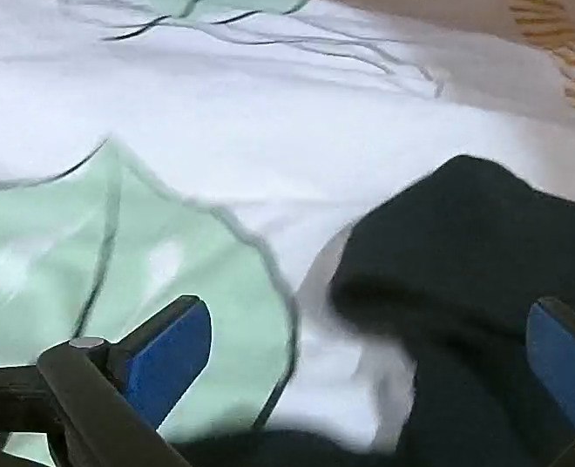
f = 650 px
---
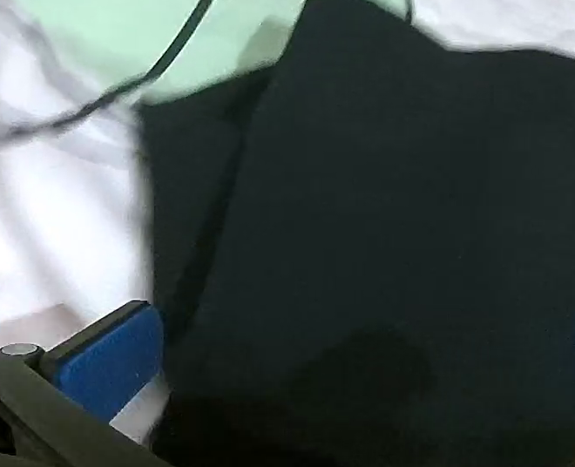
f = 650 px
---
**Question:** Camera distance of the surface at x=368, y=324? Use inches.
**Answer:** 7.6 inches

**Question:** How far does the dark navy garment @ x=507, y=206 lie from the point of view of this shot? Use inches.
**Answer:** 9.4 inches

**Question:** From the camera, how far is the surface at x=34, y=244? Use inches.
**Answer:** 7.1 inches

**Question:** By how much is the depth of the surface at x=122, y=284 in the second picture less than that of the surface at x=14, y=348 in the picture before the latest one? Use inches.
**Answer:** 2.6 inches

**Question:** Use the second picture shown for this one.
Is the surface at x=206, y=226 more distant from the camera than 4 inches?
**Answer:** Yes

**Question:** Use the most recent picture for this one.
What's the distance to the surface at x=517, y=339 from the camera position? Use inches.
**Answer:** 8.0 inches

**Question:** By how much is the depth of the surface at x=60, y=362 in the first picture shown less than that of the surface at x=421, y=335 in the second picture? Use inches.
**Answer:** 3.9 inches

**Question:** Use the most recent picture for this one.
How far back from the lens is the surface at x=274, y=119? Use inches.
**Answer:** 9.3 inches

